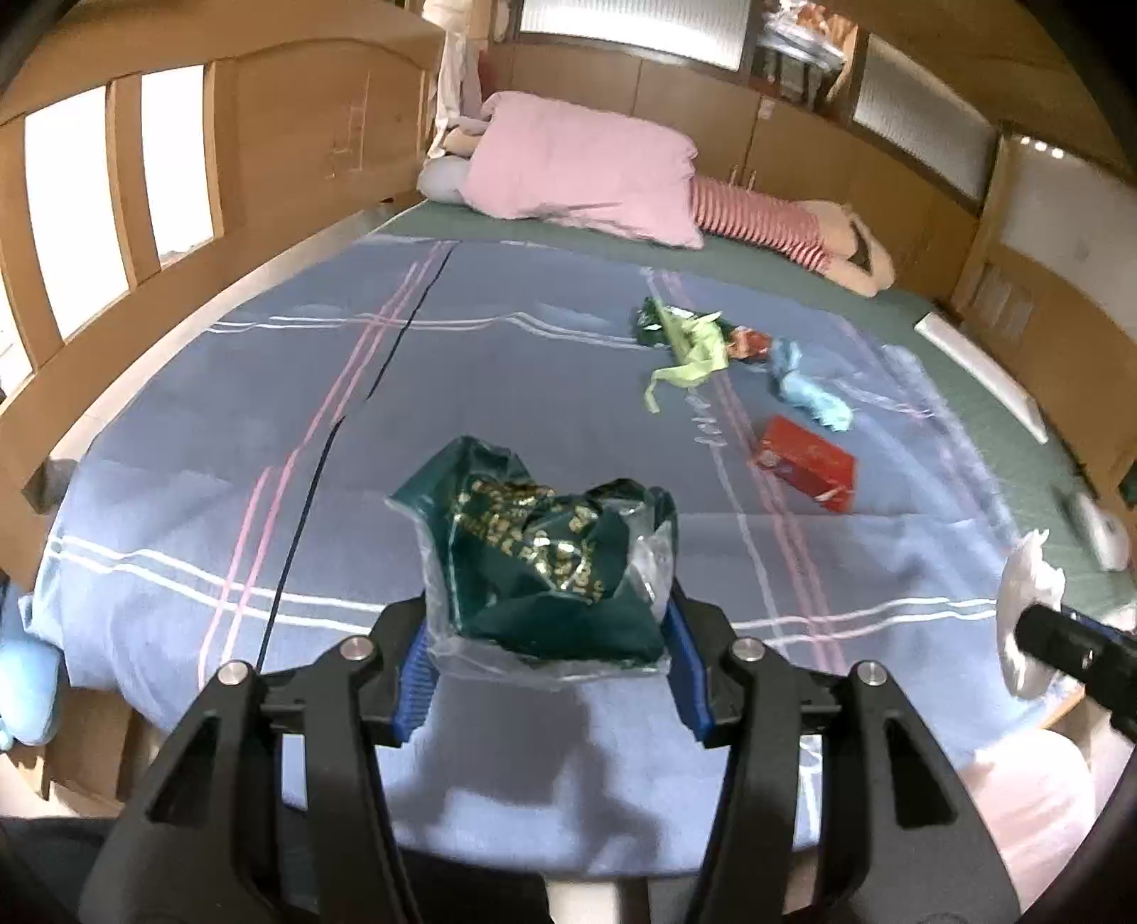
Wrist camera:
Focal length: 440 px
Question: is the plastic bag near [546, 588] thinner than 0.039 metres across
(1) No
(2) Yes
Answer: (1) No

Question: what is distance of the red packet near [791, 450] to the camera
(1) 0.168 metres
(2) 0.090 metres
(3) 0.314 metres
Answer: (3) 0.314 metres

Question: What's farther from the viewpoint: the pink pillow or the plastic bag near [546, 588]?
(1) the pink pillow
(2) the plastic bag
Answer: (1) the pink pillow

